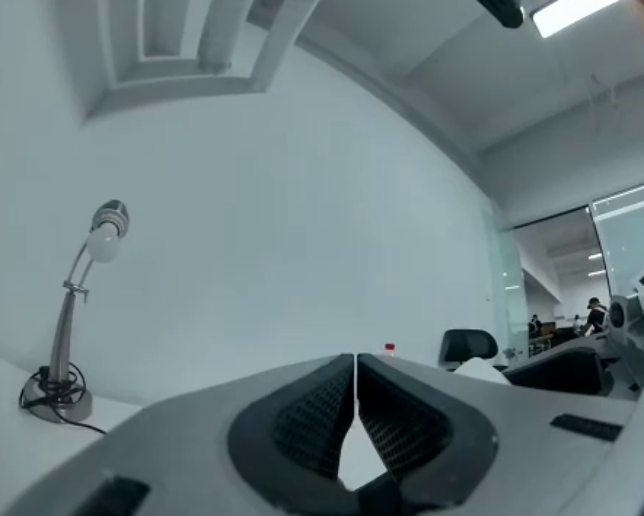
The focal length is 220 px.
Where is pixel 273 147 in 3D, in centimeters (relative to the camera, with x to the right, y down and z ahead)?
(-18.6, -39.9, 75.3)

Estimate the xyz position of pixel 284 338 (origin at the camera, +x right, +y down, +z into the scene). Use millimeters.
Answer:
(-114, 241, 642)

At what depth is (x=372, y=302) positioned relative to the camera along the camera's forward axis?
829 mm

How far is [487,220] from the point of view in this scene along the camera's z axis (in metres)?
1.675

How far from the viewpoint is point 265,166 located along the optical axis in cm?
72.6

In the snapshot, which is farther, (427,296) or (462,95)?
(462,95)

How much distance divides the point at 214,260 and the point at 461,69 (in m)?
2.677

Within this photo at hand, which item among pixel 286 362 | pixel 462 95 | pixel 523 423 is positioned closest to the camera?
pixel 523 423

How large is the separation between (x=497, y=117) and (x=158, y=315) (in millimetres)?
3394

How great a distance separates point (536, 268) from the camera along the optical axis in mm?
3138

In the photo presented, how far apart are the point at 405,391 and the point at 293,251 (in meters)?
0.662

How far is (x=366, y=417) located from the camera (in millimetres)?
94

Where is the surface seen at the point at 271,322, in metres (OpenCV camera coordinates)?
(-0.149, 0.189, 0.634)

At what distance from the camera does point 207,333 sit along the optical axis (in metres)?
0.547

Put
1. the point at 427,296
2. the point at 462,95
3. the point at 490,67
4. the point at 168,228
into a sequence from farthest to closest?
the point at 462,95 > the point at 490,67 > the point at 427,296 > the point at 168,228

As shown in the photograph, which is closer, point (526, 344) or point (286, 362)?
point (286, 362)

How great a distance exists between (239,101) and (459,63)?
7.320 feet

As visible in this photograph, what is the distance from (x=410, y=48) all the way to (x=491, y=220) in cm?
179.5

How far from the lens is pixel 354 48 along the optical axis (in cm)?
144.1

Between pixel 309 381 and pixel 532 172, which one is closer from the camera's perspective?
pixel 309 381

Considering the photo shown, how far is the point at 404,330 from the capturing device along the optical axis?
0.886 metres

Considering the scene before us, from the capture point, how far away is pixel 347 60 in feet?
4.447

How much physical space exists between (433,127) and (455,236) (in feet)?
4.503
